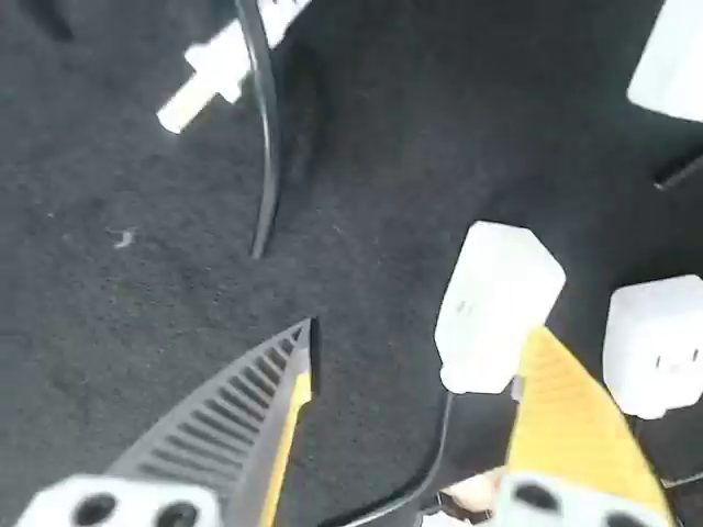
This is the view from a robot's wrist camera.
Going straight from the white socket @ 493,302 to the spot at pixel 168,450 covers 88 millimeters.
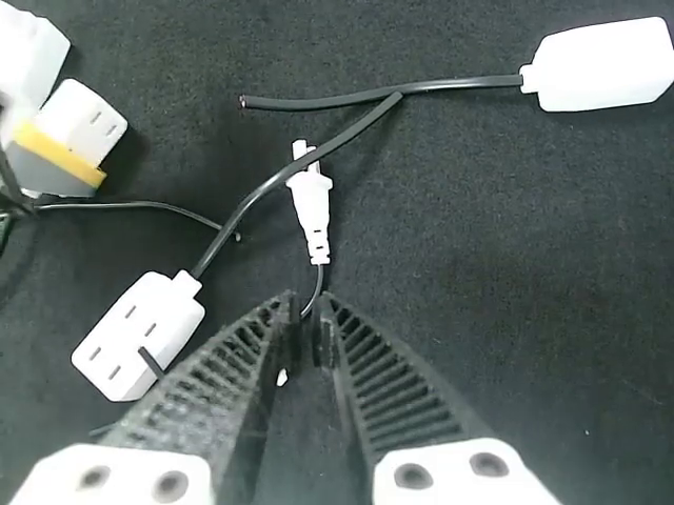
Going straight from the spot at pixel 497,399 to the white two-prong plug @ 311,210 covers 104 millimeters.
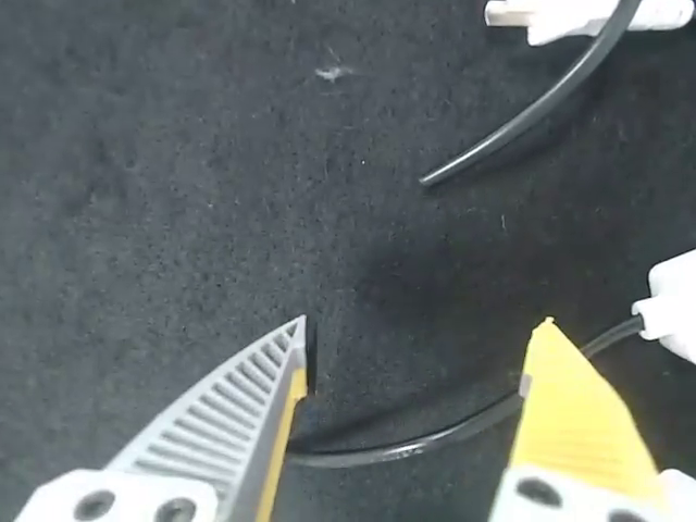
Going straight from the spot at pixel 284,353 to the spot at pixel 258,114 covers 72 millimeters.
